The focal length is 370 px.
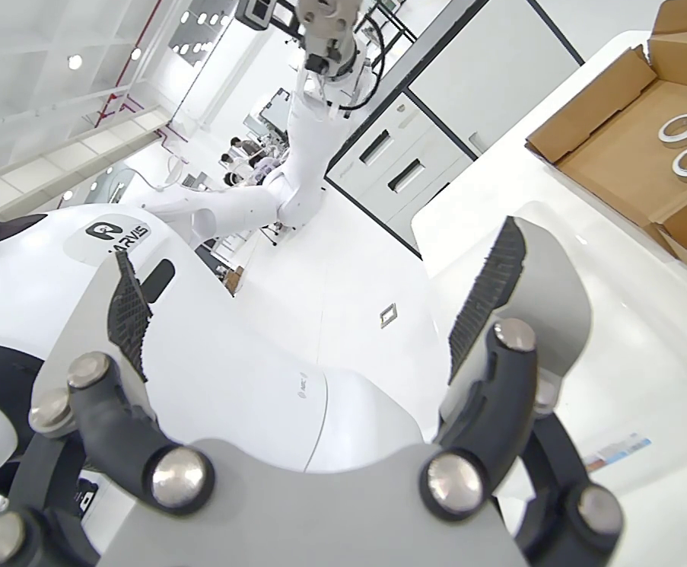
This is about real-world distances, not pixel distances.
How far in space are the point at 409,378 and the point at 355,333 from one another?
2.351 ft

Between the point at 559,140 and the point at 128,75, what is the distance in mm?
6585

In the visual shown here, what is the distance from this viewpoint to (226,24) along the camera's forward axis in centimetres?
491.0

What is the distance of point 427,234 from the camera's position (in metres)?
0.89

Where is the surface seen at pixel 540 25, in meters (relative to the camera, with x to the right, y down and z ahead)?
(0.510, -0.660, 0.869)

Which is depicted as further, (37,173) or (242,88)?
(242,88)

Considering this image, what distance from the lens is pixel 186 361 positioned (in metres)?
0.39

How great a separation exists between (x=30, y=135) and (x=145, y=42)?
2.15m

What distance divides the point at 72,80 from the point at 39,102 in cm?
52.9

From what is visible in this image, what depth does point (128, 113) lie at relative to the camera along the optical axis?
5286mm

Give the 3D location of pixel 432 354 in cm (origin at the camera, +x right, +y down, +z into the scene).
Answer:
(37.2, 31.7, 169.9)

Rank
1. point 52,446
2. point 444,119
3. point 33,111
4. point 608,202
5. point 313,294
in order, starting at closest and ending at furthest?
point 52,446
point 608,202
point 444,119
point 313,294
point 33,111

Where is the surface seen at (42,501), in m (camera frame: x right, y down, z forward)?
(-0.053, 0.039, 0.063)

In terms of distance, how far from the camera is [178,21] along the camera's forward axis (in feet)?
15.88

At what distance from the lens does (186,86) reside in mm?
5280

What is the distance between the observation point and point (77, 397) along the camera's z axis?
0.225 feet

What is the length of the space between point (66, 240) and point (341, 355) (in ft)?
7.08

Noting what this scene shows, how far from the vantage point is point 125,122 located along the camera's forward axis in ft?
16.98

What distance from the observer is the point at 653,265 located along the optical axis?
41.0 centimetres

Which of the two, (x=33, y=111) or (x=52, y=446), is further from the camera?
(x=33, y=111)

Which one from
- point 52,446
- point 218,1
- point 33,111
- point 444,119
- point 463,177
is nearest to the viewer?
point 52,446

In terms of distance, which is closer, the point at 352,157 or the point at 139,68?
the point at 352,157

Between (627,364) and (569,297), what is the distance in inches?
15.31
